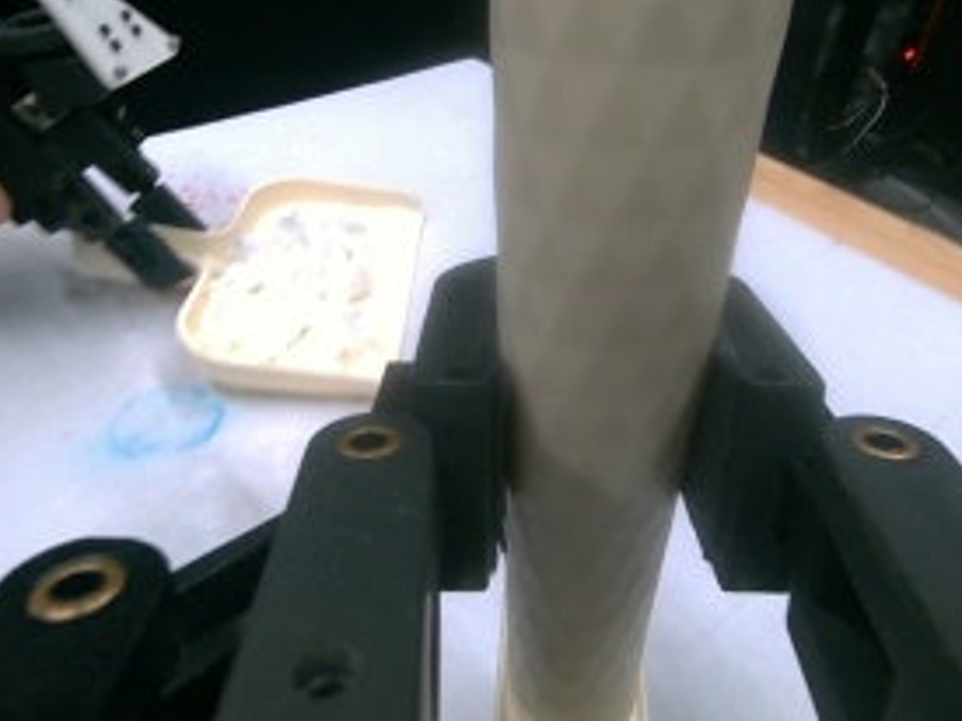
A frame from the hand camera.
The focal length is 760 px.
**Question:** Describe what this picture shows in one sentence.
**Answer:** A black gripper holds a thick, pale, textured cylinder upright over a white table, while another black gripper on the left holds a cream dustpan with bits of debris in it.

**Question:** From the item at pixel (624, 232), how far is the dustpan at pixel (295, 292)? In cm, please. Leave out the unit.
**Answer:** 37.5

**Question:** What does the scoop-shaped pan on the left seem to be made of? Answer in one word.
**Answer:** Plastic

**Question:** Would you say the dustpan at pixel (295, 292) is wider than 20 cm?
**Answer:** No.

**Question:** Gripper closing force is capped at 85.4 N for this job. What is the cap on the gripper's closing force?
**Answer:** 85.4 N

